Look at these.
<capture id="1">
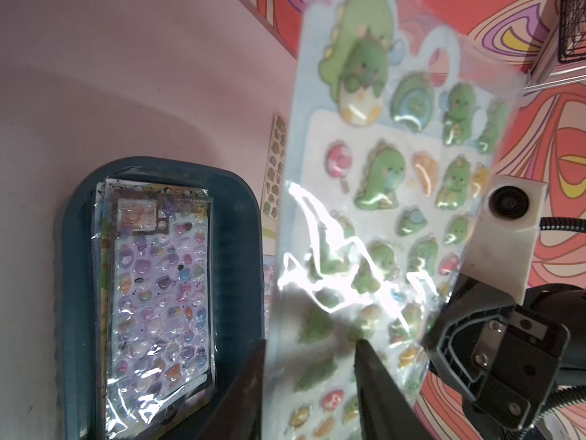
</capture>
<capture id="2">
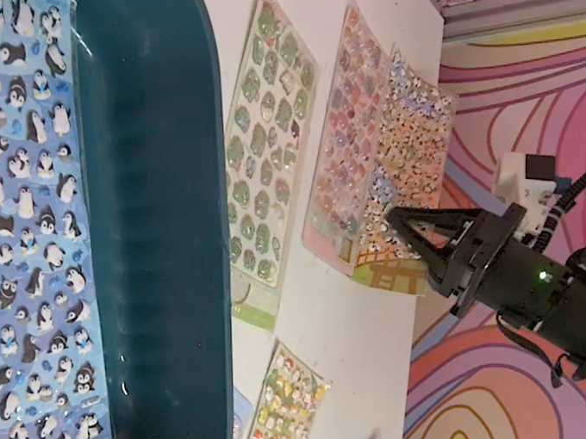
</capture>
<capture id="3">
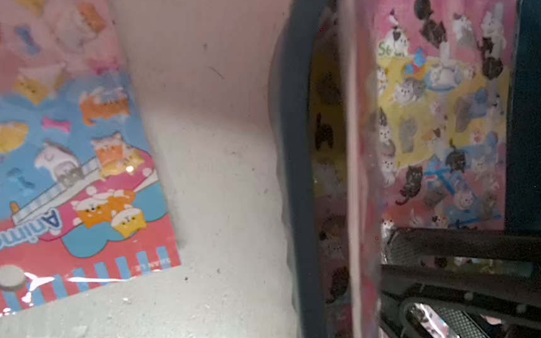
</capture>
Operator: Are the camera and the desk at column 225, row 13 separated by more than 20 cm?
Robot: Nope
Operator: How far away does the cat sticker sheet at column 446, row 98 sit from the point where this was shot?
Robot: Approximately 16.9 cm.
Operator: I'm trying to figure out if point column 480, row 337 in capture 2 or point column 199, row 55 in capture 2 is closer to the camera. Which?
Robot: Closer: point column 199, row 55 in capture 2
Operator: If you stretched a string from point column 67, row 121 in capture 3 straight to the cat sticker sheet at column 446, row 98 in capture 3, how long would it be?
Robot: About 13.5 cm, straight-line.
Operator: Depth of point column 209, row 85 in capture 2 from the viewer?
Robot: The depth is 26.5 cm.
